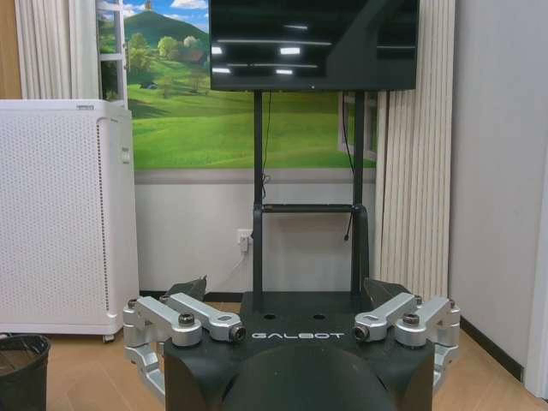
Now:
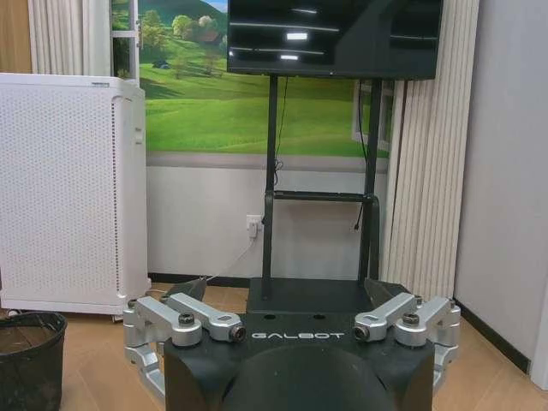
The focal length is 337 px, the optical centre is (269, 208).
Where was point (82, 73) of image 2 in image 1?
[70, 96]
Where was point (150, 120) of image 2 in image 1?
[138, 139]
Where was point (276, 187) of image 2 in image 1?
[264, 201]
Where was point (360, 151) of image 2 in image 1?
[347, 162]
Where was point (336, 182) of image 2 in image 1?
[324, 194]
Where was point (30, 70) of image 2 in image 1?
[19, 95]
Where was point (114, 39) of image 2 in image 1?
[102, 62]
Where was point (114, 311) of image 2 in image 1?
[104, 331]
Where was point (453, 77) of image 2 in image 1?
[434, 86]
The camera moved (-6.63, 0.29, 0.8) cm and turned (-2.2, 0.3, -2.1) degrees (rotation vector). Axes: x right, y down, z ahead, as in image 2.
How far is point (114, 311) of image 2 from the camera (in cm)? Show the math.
Same point in image 1: (104, 331)
Lens distortion: small
With the camera's turn undone = (104, 331) rotated by (2.2, -0.3, 2.1) degrees = (100, 311)
Shift in x = 100 - 114 = -14 px
Pixels from centre = 100 - 269 = -169 px
Depth = (focal length × move right - pixels from centre × move ahead) / shift = (337 × (-6.63) - (-169) × 0.8) / (-14) = (-2234.31 - (-135.2)) / (-14) = -2099.11 / (-14) = 149.9 cm
